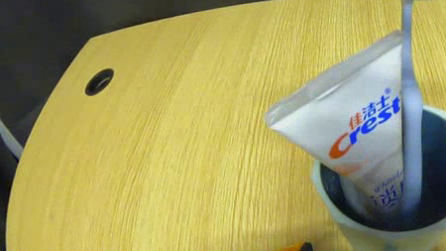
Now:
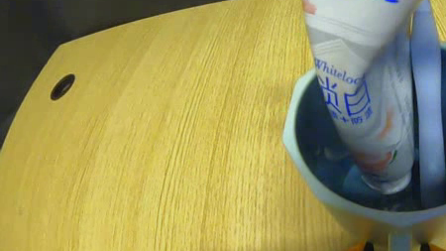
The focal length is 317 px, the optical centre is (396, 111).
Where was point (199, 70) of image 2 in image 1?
[264, 70]
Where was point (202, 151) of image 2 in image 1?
[276, 149]
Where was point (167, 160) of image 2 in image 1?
[235, 158]
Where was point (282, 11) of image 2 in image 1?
[342, 13]
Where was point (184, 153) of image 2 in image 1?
[256, 151]
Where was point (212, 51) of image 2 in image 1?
[275, 51]
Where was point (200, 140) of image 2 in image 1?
[273, 138]
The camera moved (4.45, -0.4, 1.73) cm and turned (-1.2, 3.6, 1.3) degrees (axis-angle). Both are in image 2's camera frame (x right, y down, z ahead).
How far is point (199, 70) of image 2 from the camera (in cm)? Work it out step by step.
Match in image 1: (264, 70)
Lens distortion: too large to triangulate
Depth by eye ≈ 27.8 cm
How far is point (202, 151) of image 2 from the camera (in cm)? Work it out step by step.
Match in image 1: (276, 149)
Lens distortion: too large to triangulate
Depth by eye ≈ 22.1 cm
